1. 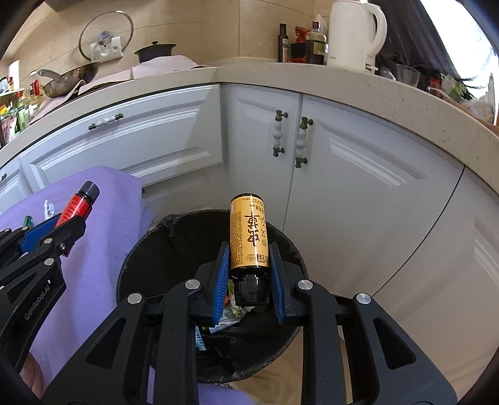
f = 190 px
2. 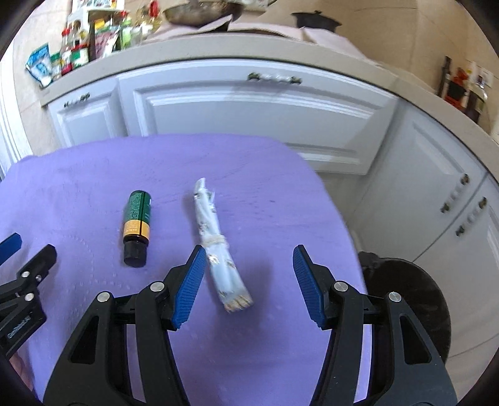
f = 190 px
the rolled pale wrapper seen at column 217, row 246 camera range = 14 cm.
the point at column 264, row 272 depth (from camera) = 14 cm.
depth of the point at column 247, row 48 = 34 cm.
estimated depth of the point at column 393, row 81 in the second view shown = 37 cm.
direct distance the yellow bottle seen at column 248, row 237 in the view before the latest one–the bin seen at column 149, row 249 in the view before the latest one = 25 cm.
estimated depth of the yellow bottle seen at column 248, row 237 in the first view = 11 cm.
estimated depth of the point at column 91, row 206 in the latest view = 17 cm.
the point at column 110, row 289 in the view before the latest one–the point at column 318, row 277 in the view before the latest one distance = 53 cm.
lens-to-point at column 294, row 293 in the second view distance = 13 cm.
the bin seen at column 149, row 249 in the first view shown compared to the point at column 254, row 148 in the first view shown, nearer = The bin seen at column 149, row 249 in the first view shown.
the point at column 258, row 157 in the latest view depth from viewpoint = 25 cm.
